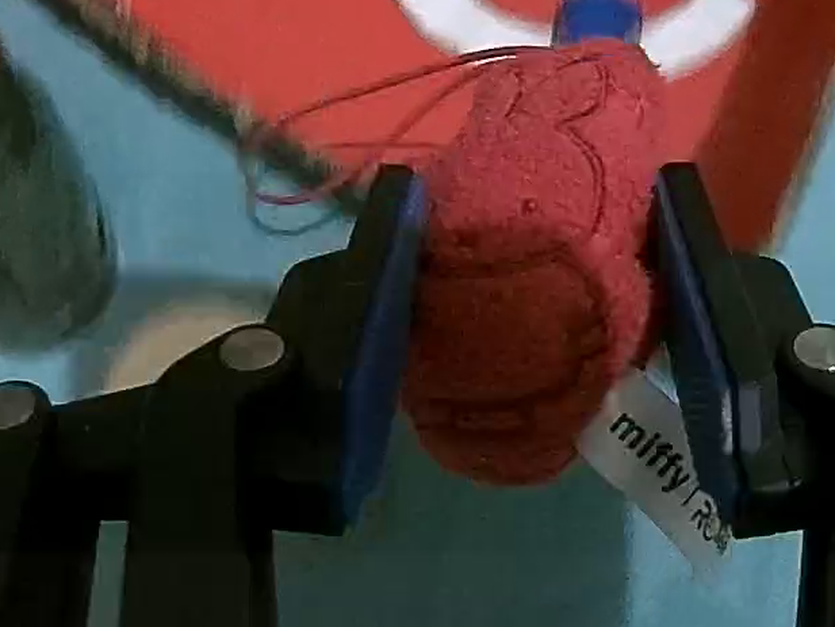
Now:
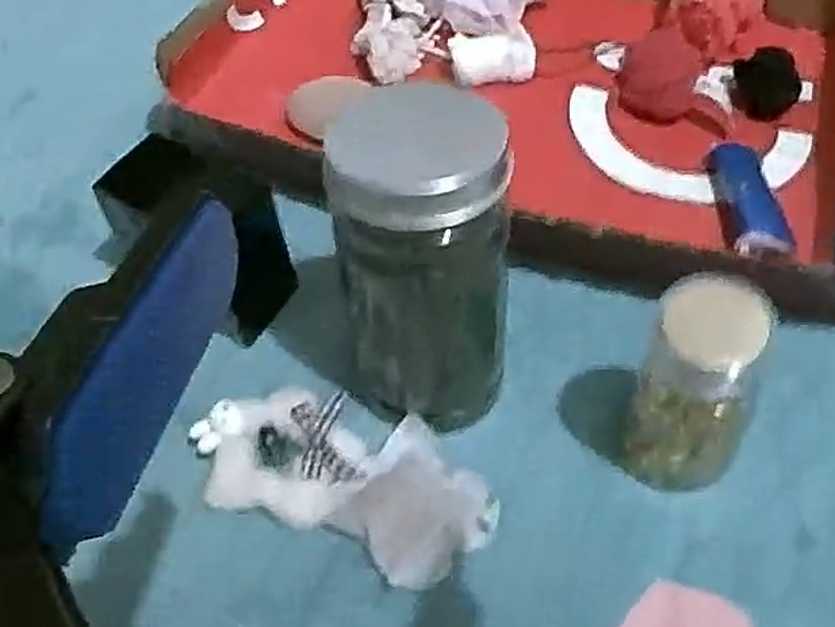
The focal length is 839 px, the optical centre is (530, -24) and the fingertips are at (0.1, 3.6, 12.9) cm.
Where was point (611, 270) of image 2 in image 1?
[297, 154]
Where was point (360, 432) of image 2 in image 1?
out of view
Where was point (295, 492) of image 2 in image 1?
out of view
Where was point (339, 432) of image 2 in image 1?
out of view
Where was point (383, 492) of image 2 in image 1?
out of view
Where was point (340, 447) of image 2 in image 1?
out of view
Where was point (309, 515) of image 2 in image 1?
out of view
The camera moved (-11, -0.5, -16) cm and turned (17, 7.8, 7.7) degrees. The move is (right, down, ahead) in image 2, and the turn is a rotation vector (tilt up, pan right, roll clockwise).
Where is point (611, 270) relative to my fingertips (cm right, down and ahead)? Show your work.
Same point in image 1: (297, 154)
Lens distortion: small
Corrected for the turn = (297, 154) rotated by (-17, -7.8, -7.7) degrees = (178, 504)
Parallax in x = 178 - 611 = -433 px
Pixels from centre = 178 - 530 = -352 px
Depth = (focal length * move right - pixels from centre * move ahead) / parallax = (839 * (-11) - (-352) * (-16)) / (-433) = (-9229 - 5632) / (-433) = -14861 / (-433) = 34.3 cm
Right of the camera ≈ 3.5 cm
Down from the camera ≈ 12.6 cm
Offset = (right, down, depth) - fingertips = (3.5, 12.6, 34.3) - (0.1, 3.6, 12.9) = (3.4, 9.0, 21.4) cm
Would closing now pinch that exact spot? no
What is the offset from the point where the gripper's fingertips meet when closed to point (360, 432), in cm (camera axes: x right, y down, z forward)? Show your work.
Same point in image 1: out of view, so can't triangulate
Estimated depth ≈ 27.4 cm
Right of the camera ≈ -6.3 cm
Down from the camera ≈ 17.0 cm
Offset = (right, down, depth) - fingertips = (-6.3, 17.0, 27.4) - (0.1, 3.6, 12.9) = (-6.4, 13.4, 14.5) cm
Would closing now pinch that exact spot? no
